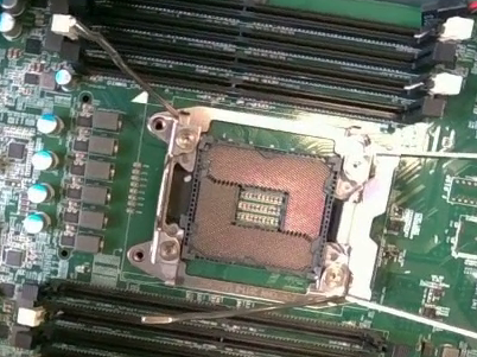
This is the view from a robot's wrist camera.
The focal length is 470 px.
Question: gripper aperture needed for the chip socket at pixel (261, 201), in inches? Digits only.
Answer: 2.3

Question: How far into the scene is the green board at pixel (462, 203), counting from the camera, in inches? Digits only.
Answer: 7.7

